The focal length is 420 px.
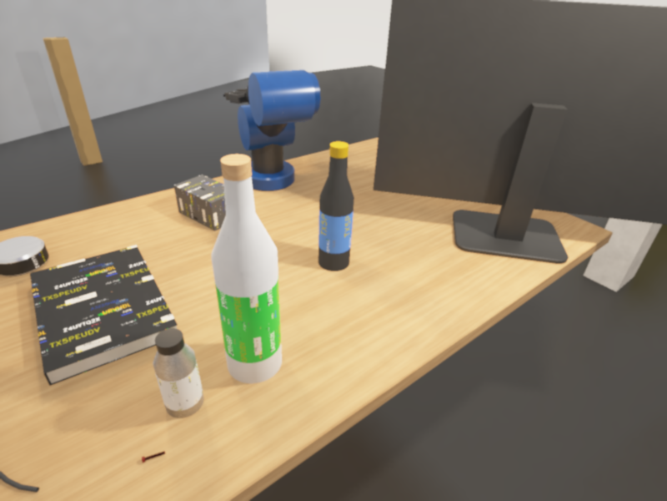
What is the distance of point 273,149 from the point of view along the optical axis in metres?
1.02

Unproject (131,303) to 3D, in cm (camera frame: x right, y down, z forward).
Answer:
(-31.3, 8.2, 65.7)

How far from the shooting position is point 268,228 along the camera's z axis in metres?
0.91

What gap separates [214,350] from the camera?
2.020 ft

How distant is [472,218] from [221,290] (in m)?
0.65

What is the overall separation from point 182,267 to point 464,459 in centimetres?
101.7

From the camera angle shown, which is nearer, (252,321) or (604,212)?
(252,321)

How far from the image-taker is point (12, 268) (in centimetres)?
72.5

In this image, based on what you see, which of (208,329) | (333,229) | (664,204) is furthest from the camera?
(664,204)

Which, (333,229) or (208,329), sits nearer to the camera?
(208,329)

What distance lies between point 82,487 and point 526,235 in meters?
0.86

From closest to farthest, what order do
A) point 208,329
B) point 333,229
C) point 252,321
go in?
point 252,321 → point 208,329 → point 333,229

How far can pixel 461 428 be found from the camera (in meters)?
1.35

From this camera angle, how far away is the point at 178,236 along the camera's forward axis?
864mm

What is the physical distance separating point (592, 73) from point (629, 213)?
0.29 m

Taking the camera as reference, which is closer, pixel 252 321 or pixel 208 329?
pixel 252 321

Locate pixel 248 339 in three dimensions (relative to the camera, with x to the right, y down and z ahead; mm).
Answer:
(-104, 110, 524)

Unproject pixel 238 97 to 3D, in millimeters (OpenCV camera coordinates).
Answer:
(-261, -423, 1172)

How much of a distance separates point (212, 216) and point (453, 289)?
1.623 feet

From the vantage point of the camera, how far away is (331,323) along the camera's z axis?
67.1 centimetres

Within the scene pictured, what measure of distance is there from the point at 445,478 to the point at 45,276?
3.700ft

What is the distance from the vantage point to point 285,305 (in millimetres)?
703

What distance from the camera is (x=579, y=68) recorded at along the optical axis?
0.72 metres
